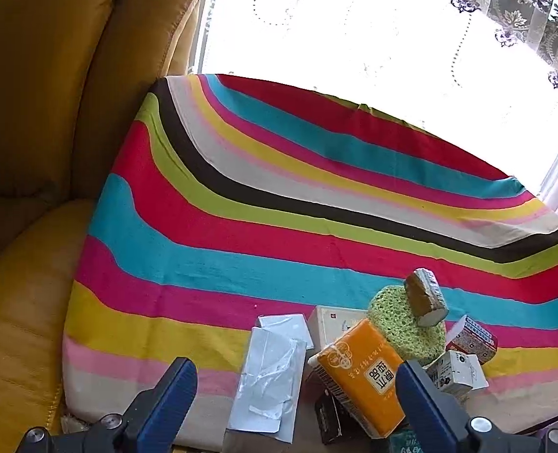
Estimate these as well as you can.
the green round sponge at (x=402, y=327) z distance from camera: 22 centimeters
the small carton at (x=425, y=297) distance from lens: 22 centimeters
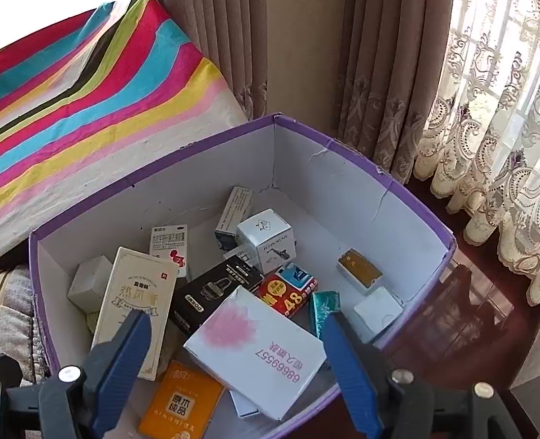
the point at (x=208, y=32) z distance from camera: 52 centimeters
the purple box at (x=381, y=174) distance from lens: 27 centimeters
